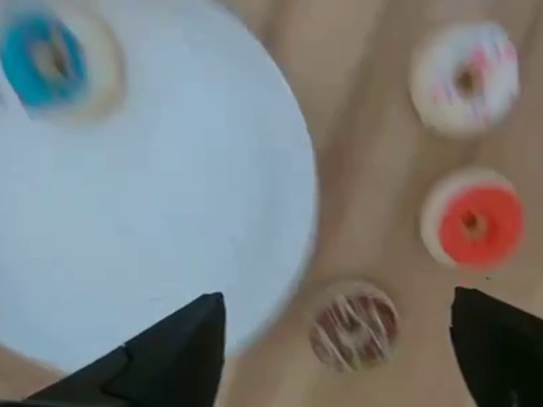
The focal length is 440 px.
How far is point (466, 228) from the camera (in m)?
0.216
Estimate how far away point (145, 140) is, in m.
0.215
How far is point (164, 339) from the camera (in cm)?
7.7
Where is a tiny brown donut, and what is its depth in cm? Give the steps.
Pixel: (354, 327)
Opposite edges: (311, 348), (396, 312)
Size in the image = √((396 - 311)² + (348 - 312)²) = 92 px
Physical size ≈ 5.1 cm
Depth = focal length · physical size / size in the image = 440 · 5.1 / 92 = 24.4 cm
